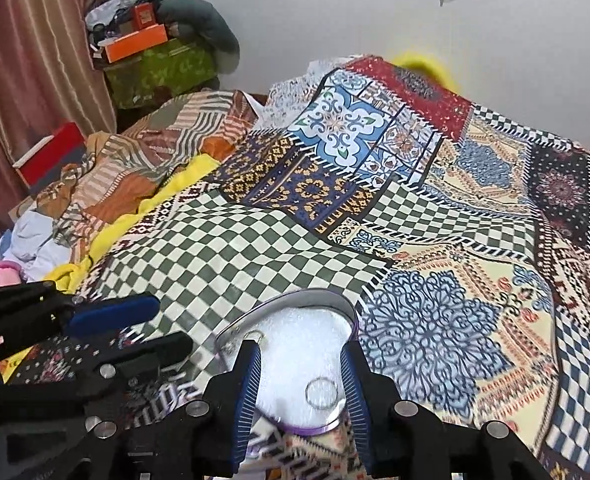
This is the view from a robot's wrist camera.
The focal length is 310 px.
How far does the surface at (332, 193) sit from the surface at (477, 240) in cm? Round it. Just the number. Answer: 18
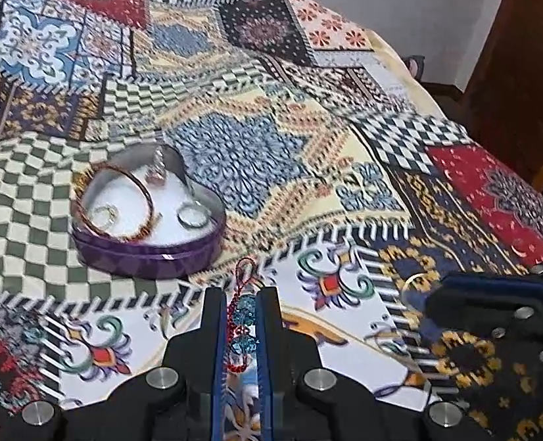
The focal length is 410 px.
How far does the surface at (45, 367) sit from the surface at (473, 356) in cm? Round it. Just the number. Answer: 23
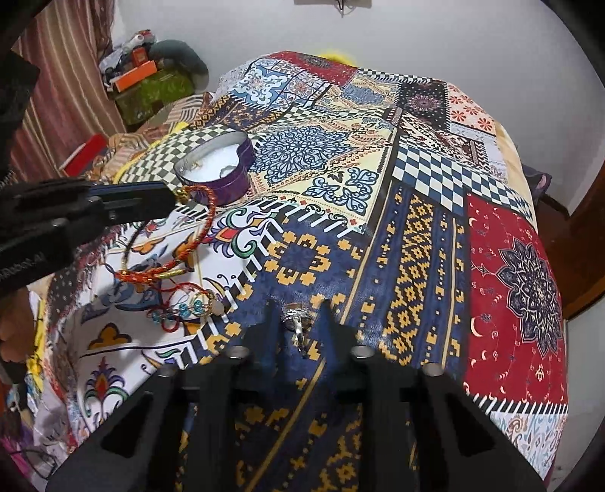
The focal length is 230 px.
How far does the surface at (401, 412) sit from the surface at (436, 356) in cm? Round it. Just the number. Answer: 8
